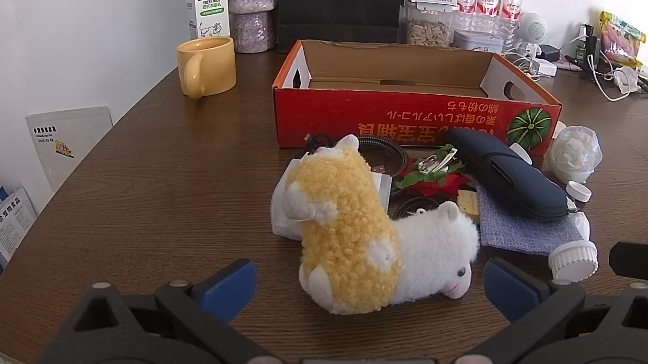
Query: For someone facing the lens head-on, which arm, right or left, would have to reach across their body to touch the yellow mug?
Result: left
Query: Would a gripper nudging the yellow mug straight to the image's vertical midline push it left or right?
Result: right
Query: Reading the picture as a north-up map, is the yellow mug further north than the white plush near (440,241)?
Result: yes
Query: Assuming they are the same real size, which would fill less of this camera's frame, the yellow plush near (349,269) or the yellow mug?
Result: the yellow mug
